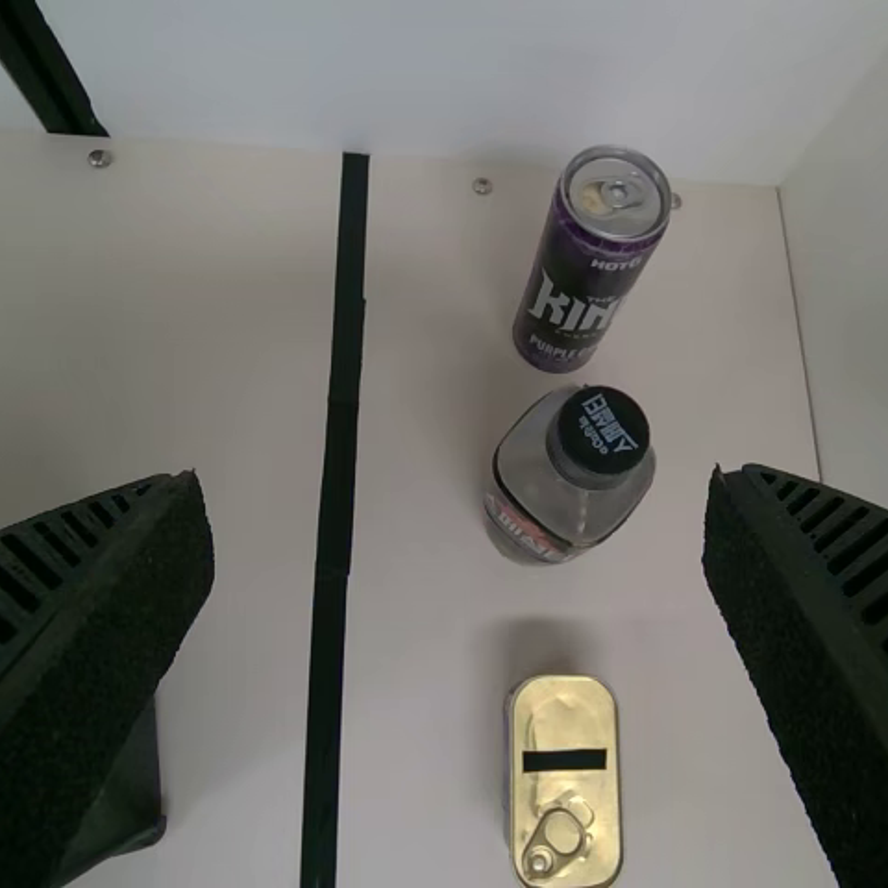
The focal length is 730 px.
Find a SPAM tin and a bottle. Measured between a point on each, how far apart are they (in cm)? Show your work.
SPAM tin: pixel (565, 787), depth ≈ 35.8 cm
Bottle: pixel (572, 474), depth ≈ 29.0 cm
Offset in the image plane ≈ 15.8 cm
Depth offset = 35.8 - 29.0 = 6.8 cm
Total distance = √(offset in the image plane² + depth offset²) = √(15.8² + 6.8²) = 17.2 cm
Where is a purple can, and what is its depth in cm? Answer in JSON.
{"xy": [592, 261], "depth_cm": 35.0}
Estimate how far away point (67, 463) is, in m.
0.415
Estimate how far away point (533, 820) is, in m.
0.352
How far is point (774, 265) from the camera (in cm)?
52.6
